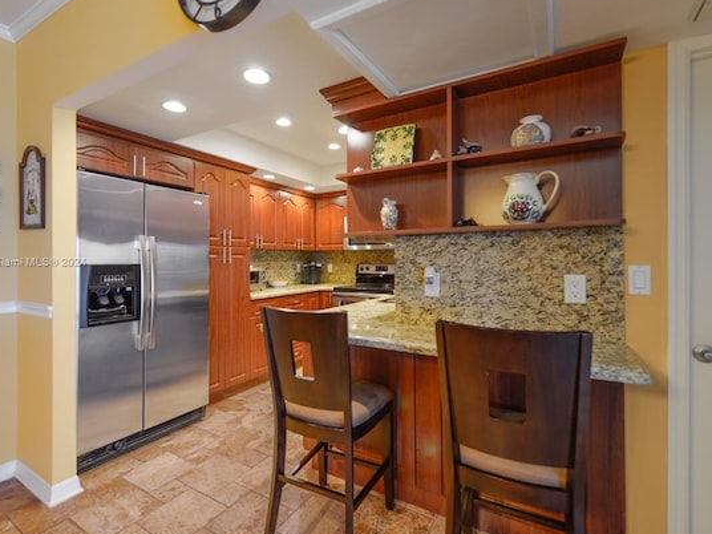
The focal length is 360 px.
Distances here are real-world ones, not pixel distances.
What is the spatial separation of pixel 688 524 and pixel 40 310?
310 centimetres

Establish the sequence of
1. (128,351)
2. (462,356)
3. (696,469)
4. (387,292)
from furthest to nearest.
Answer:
(387,292)
(128,351)
(696,469)
(462,356)

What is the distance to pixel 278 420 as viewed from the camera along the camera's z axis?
1.58 metres

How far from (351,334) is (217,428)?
5.89 feet

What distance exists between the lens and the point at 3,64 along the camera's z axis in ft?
6.41

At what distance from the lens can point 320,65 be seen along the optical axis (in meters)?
1.87

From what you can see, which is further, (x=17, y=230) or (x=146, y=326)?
(x=146, y=326)

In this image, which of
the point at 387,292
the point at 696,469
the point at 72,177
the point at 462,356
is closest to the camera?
the point at 462,356

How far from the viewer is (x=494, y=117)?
179 cm

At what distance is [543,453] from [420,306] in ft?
3.37

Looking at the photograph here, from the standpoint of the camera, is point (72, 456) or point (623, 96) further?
point (72, 456)

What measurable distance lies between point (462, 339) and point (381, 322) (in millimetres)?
903

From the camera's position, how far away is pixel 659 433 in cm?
145

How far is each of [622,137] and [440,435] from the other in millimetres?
1469

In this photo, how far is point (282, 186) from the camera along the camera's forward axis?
173 inches

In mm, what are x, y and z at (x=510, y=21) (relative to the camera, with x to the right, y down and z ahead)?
(575, -916, 1363)

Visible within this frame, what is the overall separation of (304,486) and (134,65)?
6.28 feet

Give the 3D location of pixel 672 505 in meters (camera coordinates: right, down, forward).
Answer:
(1.20, 0.91, 1.44)

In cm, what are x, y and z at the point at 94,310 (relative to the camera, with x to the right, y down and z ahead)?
(-168, 28, 225)

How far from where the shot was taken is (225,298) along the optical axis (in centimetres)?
330

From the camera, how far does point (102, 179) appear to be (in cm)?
227

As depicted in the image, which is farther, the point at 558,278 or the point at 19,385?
the point at 19,385

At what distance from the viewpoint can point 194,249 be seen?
2847 millimetres
